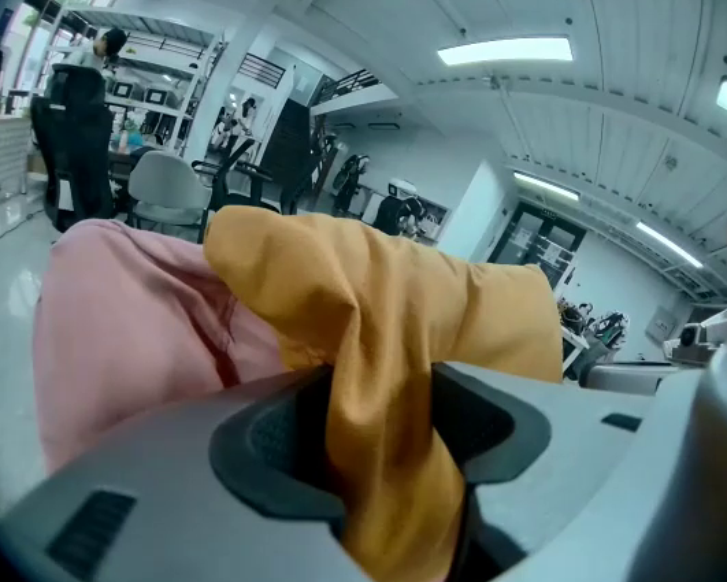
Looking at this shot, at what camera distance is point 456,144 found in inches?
119.65

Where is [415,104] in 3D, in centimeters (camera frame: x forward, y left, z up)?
(252.5, -80.9, 303.5)

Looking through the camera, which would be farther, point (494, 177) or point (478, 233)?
point (478, 233)

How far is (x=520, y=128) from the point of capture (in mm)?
1944

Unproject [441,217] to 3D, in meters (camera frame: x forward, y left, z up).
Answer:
(3.336, -1.375, 1.299)

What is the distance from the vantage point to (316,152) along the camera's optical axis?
122.2cm

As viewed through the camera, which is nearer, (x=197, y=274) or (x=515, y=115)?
(x=197, y=274)

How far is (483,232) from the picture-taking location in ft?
13.265

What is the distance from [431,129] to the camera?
11.035 ft

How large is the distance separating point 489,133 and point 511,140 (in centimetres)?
40.6

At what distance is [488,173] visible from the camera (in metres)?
3.009

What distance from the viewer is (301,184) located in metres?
1.321

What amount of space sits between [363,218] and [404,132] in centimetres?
224.8

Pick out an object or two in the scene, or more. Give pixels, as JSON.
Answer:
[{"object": "pink cover", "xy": [125, 330]}]

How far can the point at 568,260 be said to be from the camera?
11.110 feet

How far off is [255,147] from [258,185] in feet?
12.797

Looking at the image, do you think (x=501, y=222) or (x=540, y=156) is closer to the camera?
(x=540, y=156)

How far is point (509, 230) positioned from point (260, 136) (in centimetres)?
632.4
